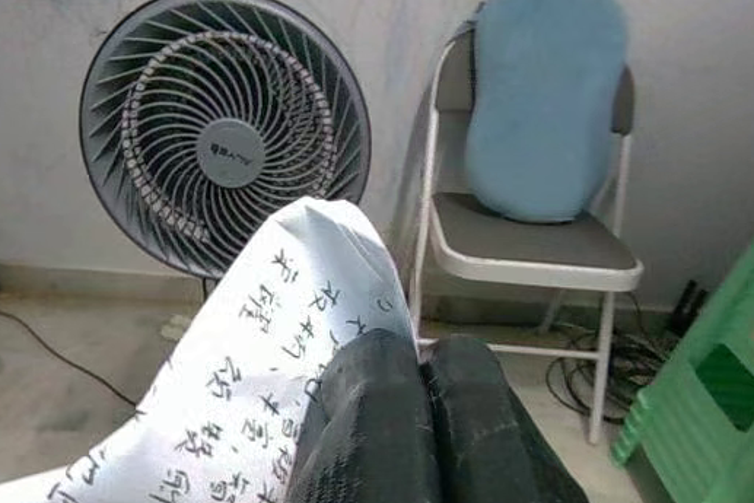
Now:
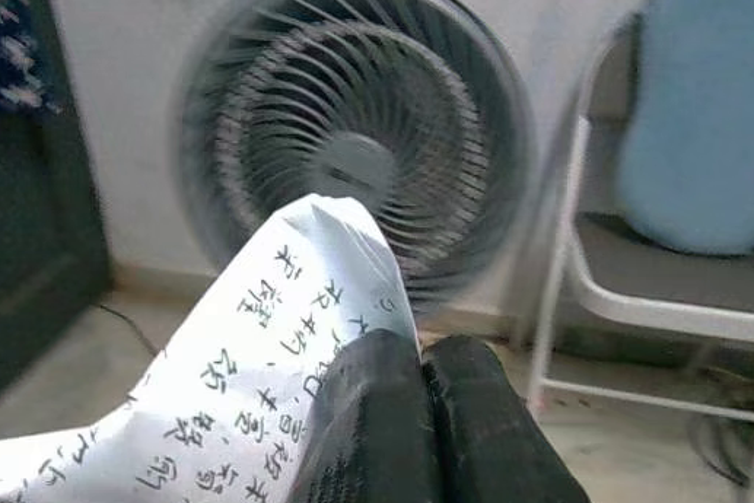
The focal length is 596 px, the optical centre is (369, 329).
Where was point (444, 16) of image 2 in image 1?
[293, 26]
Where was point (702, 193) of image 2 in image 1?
[533, 171]
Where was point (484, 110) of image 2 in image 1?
[334, 99]
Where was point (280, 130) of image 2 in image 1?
[170, 117]
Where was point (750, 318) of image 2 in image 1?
[573, 270]
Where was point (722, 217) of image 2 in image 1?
[551, 191]
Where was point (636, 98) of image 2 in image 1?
[476, 92]
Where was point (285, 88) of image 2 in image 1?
[172, 82]
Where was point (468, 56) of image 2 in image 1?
[318, 57]
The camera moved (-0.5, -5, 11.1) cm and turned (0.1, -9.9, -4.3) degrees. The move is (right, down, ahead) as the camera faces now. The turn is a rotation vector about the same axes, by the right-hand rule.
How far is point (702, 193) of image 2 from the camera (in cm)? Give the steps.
Match in image 1: (533, 171)
Lens distortion: small
Without the rotation = (533, 171) rotated by (-0.1, 9.9, 4.3) degrees = (663, 179)
Parallax in x = 663 - 702 = -39 px
Pixels from centre = 663 - 369 = 294 px
Depth = (focal length * move right - pixels from centre * move ahead) / parallax = (596 * (-0.5) - 294 * 11.1) / (-39) = (-298 - 3263.4) / (-39) = -3561.4 / (-39) = 91.3 cm
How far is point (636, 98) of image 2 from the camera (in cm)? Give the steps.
Match in image 1: (476, 92)
Lens distortion: small
Without the rotation = (476, 92) rotated by (-0.1, 9.9, 4.3) degrees = (605, 94)
Parallax in x = 605 - 636 = -31 px
Pixels from centre = 605 - 369 = 236 px
Depth = (focal length * move right - pixels from centre * move ahead) / parallax = (596 * (-0.5) - 236 * 11.1) / (-31) = (-298 - 2619.6) / (-31) = -2917.6 / (-31) = 94.1 cm
